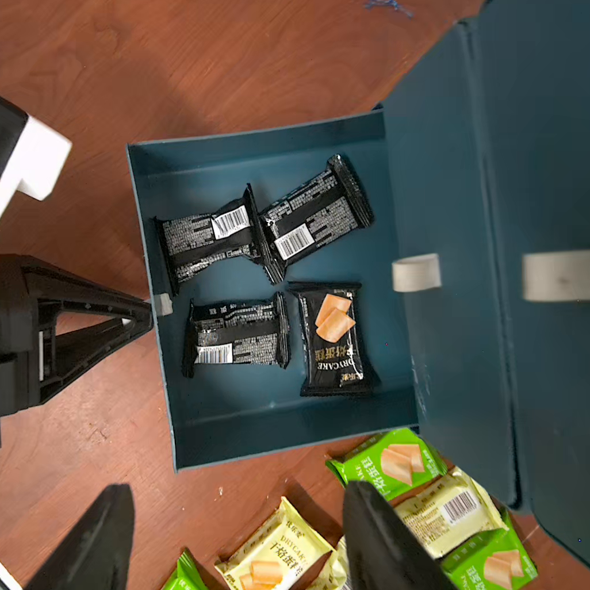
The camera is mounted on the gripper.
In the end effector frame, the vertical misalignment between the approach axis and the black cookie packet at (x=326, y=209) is 1 cm up.
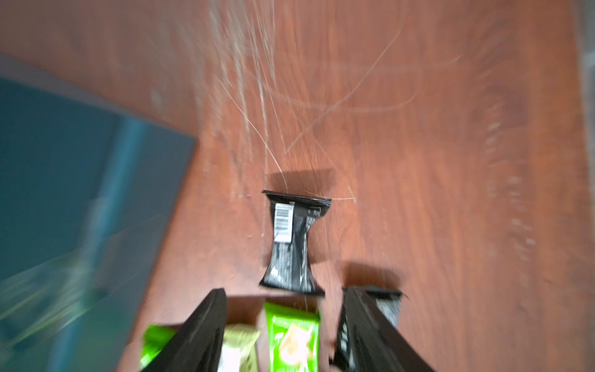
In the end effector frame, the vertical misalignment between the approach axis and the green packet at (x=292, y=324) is 9 cm down.
